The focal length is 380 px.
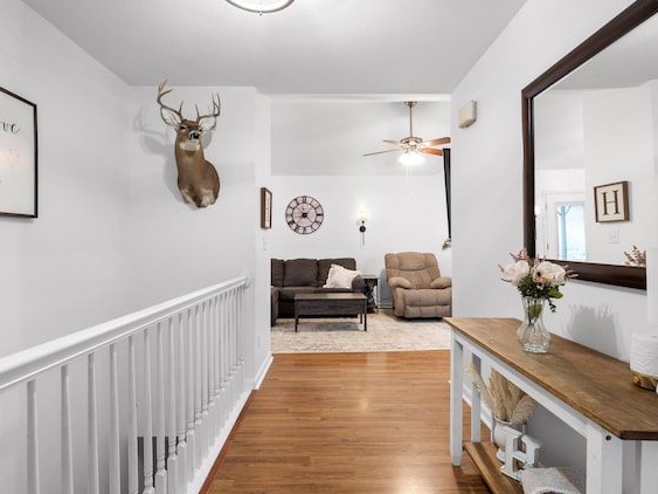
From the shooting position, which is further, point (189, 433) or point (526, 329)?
point (189, 433)

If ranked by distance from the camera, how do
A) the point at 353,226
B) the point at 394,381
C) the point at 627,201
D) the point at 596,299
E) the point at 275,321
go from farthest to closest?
the point at 353,226, the point at 275,321, the point at 394,381, the point at 596,299, the point at 627,201

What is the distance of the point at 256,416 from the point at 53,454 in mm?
1199

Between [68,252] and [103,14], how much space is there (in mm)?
1408

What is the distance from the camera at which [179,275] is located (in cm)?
309

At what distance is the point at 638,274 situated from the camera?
1301 millimetres

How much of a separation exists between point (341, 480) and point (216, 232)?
2009 millimetres

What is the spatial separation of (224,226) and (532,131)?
2.24 m

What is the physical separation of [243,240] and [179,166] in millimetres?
755

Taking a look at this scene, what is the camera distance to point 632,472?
136 centimetres

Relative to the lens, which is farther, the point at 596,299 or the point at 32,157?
the point at 32,157

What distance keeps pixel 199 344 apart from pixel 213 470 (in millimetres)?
664

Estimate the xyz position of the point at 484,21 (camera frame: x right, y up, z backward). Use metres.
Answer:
(0.89, 1.29, -2.19)

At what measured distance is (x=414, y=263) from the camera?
6.63 metres

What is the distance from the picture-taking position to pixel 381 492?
1836mm

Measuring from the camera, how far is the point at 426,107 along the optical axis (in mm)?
4686

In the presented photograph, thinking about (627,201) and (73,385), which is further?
(73,385)

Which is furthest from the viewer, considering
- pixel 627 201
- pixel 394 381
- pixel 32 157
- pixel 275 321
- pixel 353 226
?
pixel 353 226

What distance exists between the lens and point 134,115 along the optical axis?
9.97 feet

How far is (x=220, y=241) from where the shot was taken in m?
3.08

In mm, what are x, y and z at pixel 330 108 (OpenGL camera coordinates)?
(10, 1770, -4833)

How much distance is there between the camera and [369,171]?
7023 millimetres

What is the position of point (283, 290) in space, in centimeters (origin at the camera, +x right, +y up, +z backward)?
(-72, -69, -590)
